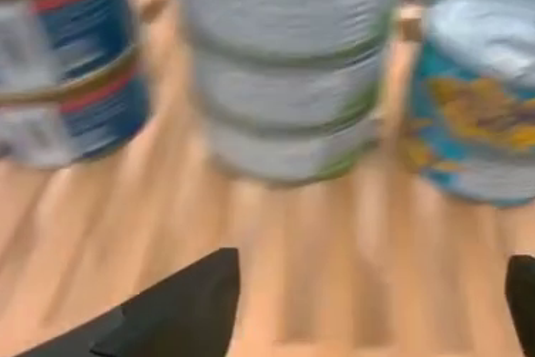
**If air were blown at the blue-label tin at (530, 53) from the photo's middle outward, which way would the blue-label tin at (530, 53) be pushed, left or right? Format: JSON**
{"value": "right"}

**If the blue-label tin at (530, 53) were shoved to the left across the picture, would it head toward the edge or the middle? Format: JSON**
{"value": "the middle"}

